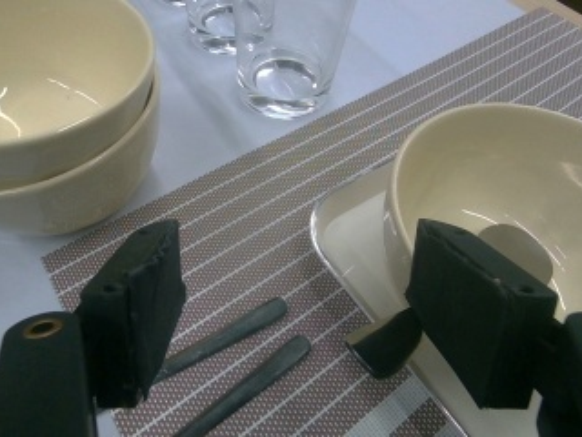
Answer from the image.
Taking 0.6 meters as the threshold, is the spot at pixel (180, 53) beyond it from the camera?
no

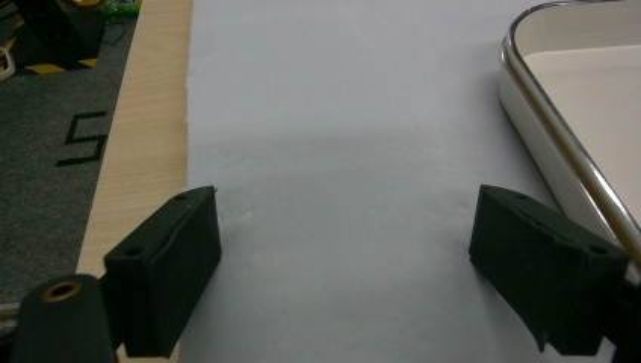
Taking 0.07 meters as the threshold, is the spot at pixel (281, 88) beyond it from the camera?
yes

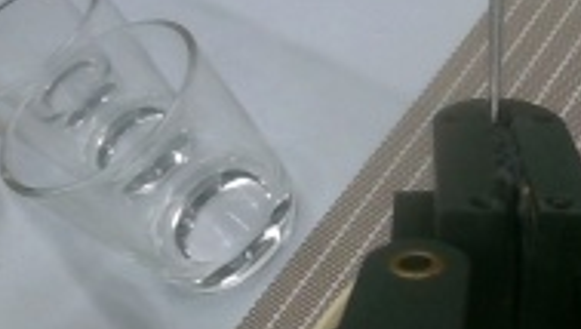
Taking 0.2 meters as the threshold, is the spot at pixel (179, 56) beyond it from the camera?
yes

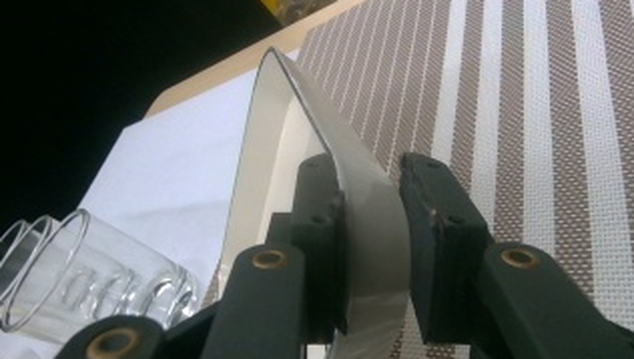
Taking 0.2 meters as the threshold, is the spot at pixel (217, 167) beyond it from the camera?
yes

